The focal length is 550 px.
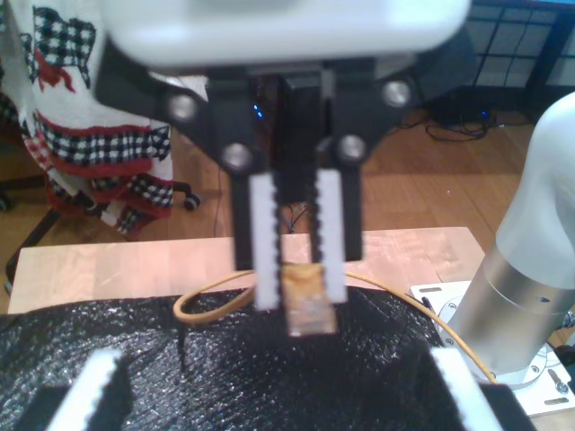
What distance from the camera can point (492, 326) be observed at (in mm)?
567

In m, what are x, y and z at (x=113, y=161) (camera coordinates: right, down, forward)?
(-0.330, -0.110, 1.038)

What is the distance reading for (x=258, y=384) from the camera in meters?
0.473

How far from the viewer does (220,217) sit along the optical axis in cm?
181.9

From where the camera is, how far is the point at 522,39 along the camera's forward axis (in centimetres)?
234.5

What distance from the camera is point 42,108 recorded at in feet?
3.097

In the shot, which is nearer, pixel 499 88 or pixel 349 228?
pixel 349 228

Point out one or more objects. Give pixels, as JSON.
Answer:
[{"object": "cable", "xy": [308, 315]}]

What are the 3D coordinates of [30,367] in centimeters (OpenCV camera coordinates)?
(-21.3, 12.2, 45.6)

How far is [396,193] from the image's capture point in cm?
201.7

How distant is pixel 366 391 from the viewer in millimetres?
485

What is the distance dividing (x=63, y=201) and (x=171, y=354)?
0.779 meters

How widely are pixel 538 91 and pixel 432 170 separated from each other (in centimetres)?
77.3

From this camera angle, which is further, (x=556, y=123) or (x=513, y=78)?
(x=513, y=78)

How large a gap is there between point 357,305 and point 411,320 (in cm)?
5.7

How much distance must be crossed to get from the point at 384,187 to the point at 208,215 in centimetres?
66.9

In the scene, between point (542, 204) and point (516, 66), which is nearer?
point (542, 204)

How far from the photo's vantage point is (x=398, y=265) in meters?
0.718
